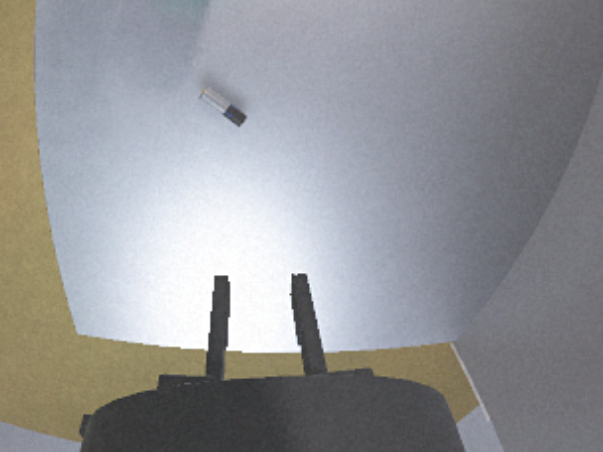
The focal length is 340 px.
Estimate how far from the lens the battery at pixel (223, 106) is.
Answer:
0.303 metres
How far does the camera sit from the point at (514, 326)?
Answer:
0.568 metres
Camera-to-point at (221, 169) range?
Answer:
0.357 metres
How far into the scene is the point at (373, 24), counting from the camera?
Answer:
0.297 metres
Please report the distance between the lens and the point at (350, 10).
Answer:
0.285 metres
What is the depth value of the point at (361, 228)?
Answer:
0.449 metres
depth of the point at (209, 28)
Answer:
0.268 metres
